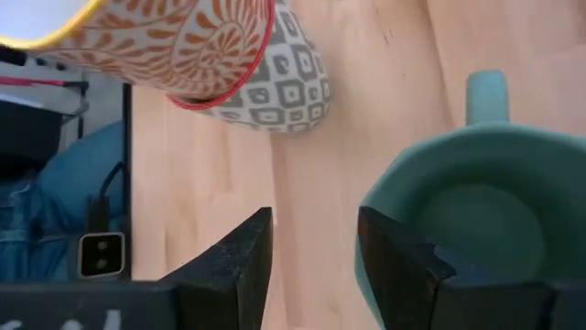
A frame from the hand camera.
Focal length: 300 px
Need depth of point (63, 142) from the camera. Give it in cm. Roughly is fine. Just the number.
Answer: 200
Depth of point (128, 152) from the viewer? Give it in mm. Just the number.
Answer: 355
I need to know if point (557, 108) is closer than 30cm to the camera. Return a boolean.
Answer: true
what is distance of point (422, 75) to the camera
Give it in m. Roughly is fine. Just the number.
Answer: 0.20
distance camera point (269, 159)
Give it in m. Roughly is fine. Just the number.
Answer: 0.26
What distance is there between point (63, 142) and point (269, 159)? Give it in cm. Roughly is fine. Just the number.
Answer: 232
